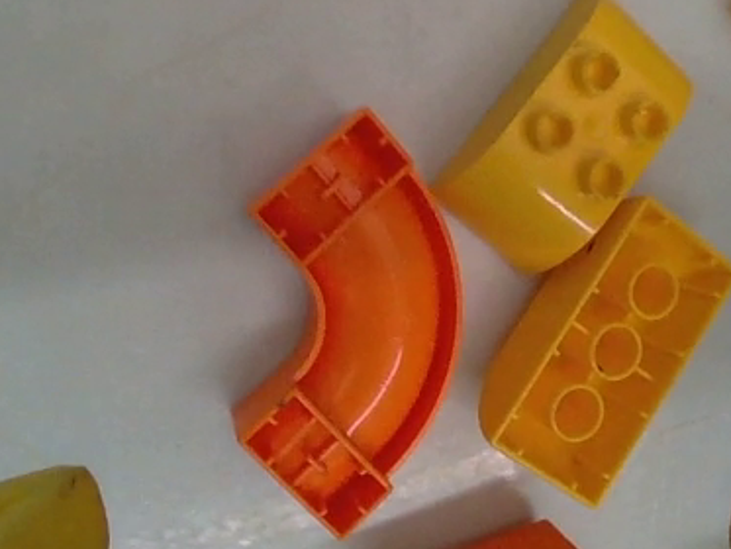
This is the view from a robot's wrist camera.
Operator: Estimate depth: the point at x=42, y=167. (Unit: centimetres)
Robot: 15.6
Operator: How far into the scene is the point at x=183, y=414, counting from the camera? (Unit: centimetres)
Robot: 17.0
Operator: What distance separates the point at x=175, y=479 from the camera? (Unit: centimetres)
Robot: 17.2
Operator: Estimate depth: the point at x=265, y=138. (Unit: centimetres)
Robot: 16.6
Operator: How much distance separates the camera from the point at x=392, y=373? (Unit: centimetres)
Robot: 16.9
